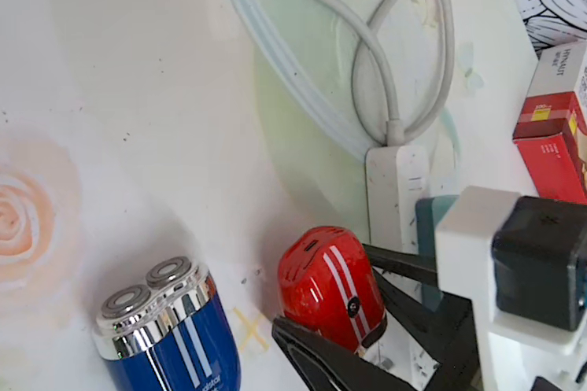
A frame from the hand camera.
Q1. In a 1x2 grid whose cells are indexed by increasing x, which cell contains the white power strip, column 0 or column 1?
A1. column 1

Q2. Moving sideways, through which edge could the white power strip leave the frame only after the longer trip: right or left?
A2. left

